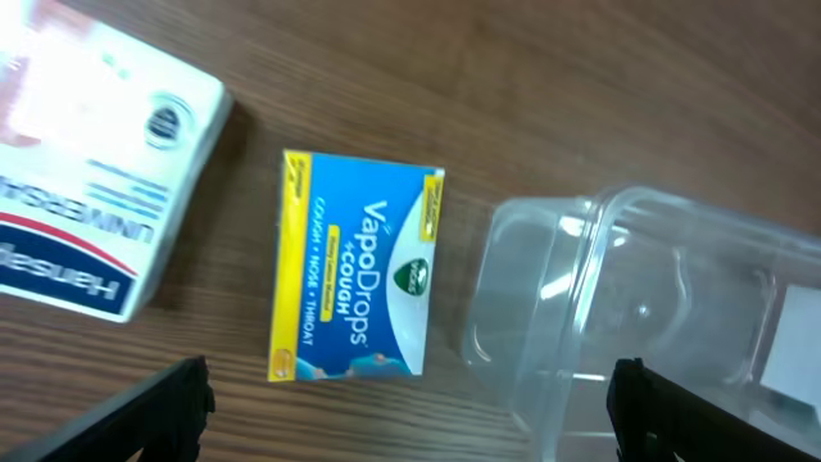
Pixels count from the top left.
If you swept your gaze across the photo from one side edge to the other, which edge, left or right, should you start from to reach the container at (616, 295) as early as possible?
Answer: right
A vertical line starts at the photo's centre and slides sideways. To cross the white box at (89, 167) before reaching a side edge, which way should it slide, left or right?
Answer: left
